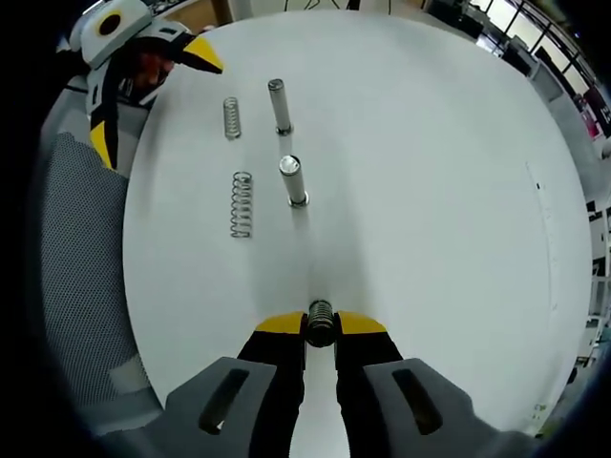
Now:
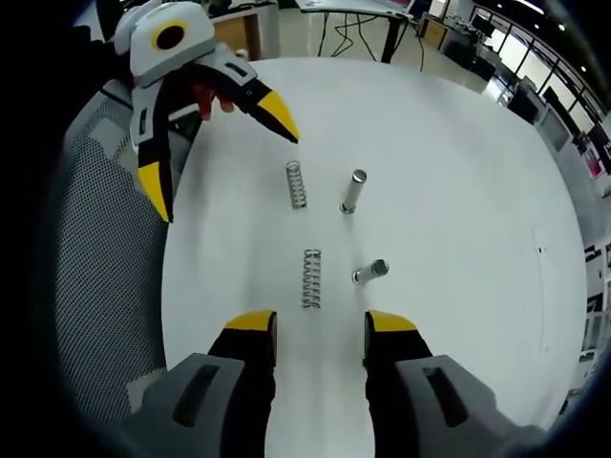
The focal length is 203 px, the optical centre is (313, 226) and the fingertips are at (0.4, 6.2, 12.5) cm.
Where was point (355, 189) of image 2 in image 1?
[278, 101]
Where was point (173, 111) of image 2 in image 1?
[122, 82]
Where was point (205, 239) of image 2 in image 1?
[155, 185]
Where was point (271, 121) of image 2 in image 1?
[198, 61]
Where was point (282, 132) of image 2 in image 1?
[208, 68]
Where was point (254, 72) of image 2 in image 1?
[183, 28]
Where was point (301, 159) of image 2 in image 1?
[239, 96]
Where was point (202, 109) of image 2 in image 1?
[150, 74]
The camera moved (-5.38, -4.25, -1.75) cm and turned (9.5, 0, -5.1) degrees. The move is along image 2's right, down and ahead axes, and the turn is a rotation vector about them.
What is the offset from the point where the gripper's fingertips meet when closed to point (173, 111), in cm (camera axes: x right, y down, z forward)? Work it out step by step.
Match in image 1: (122, 82)
Lens distortion: too large to triangulate
Depth ≈ 13.8 cm
Right of the camera ≈ -13.6 cm
Down from the camera ≈ -11.2 cm
Offset = (right, down, depth) − fingertips = (-13.6, -11.2, 13.8) − (0.4, 6.2, 12.5) = (-14.0, -17.4, 1.3) cm
Is that point where the fingertips would close? no
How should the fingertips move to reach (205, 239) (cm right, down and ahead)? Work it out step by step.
Match in image 1: (155, 185)
Lens distortion: too large to triangulate
Depth ≈ 18.9 cm
Right of the camera ≈ -11.1 cm
Down from the camera ≈ 1.3 cm
Offset = (right, down, depth) − fingertips = (-11.1, 1.3, 18.9) − (0.4, 6.2, 12.5) = (-11.5, -4.9, 6.4) cm
Is that point where the fingertips would close? no
